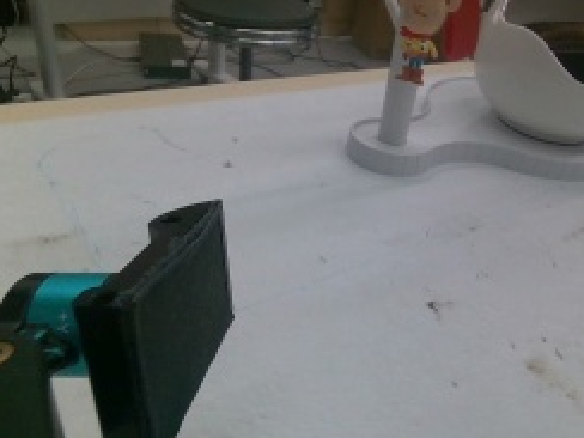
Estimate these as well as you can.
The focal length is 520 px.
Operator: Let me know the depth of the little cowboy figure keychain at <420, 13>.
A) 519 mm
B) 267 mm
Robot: B
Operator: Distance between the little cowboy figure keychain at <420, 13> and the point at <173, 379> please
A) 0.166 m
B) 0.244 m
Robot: B
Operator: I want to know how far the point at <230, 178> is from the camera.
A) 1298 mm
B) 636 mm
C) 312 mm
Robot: C
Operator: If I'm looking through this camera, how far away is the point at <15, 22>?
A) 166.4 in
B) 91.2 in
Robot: B
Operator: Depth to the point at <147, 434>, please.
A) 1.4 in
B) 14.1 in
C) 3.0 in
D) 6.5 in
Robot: C
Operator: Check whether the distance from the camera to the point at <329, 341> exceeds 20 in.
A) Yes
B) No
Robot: B
